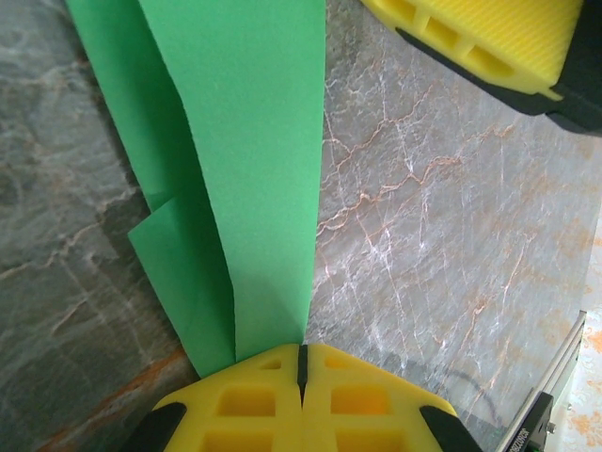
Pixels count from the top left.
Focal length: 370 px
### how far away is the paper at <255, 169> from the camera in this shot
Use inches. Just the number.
2.7

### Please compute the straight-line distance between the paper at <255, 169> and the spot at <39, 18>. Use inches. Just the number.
1.5

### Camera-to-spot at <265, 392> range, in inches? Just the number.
2.8

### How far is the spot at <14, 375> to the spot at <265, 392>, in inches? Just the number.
1.6

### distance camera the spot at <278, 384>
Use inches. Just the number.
2.8

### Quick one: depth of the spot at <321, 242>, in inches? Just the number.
3.7

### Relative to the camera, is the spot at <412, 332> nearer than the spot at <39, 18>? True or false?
False.

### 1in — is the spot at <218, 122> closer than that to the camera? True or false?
False.

